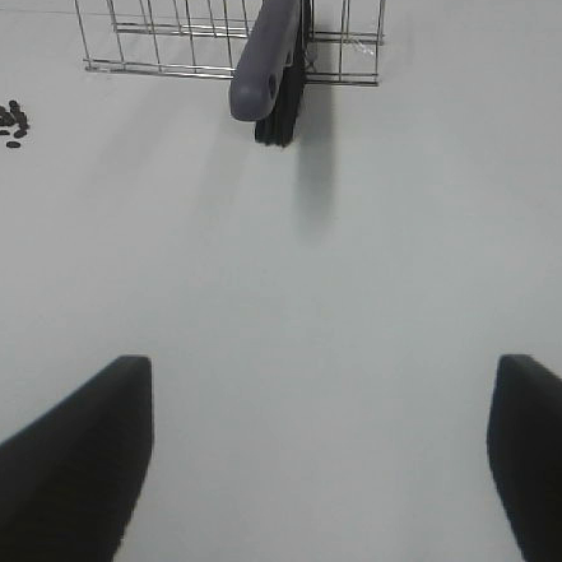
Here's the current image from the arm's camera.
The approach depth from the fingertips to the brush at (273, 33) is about 38.7 cm.
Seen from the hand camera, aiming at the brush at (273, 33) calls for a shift up.
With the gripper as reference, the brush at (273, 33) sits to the left.
